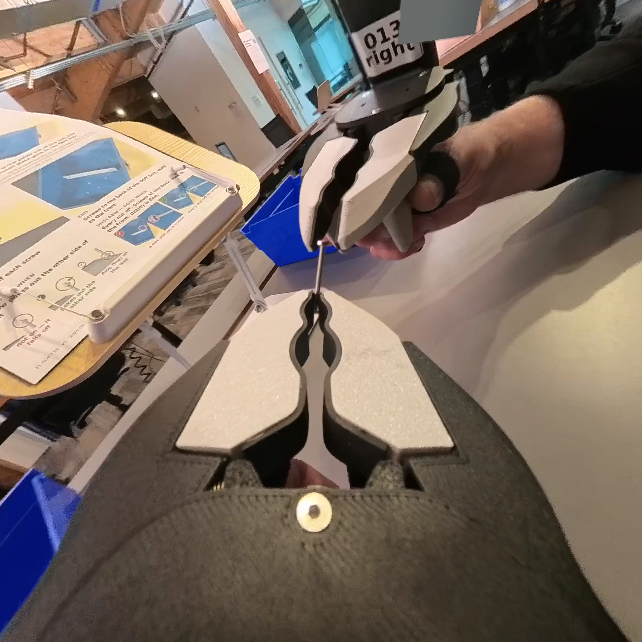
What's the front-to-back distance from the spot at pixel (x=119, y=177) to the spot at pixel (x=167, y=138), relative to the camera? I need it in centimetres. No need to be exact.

Something like 5 centimetres.

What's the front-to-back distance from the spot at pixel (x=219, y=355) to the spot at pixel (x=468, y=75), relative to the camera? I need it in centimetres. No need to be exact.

Something like 124 centimetres.

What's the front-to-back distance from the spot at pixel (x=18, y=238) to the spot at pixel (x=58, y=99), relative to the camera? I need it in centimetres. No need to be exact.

Something like 410 centimetres.

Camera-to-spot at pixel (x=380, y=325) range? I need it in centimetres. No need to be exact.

Close to 10 centimetres.

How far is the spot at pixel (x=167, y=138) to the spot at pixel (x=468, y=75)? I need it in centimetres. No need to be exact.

I'd say 160 centimetres.

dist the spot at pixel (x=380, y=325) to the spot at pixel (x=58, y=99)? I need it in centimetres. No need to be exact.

Somewhere around 697 centimetres.

